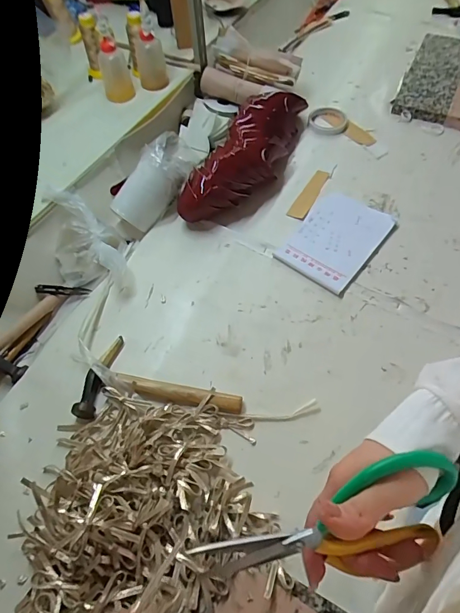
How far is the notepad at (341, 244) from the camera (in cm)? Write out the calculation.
Edge pixels: (363, 204), (305, 276)
Physical span ≈ 17.8 cm
Apparent span = √((363 - 305)² + (276 - 204)²) = 92 px
Focal length ≈ 400 px
Distance from the camera = focal length × physical span / apparent span = 400 × 17.8 / 92 = 77.4 cm
